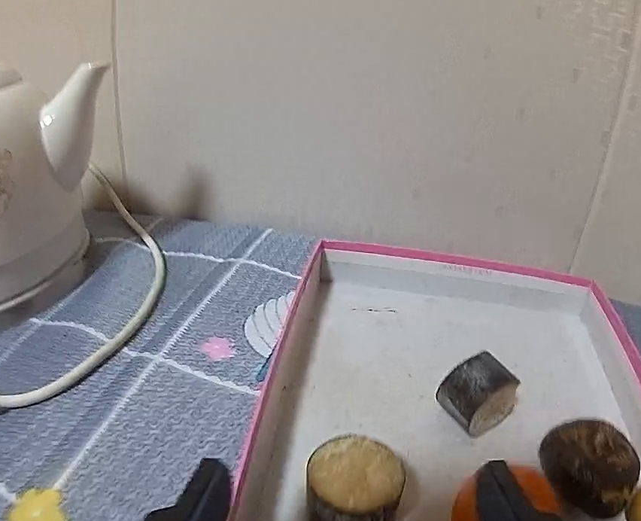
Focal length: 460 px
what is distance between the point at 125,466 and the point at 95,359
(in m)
0.071 m
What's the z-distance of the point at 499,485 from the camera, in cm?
8.8 cm
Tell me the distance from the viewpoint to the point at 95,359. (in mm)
224 mm
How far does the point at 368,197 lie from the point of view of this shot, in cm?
35.3 cm
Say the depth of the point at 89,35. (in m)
0.343 m
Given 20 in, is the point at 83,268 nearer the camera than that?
yes
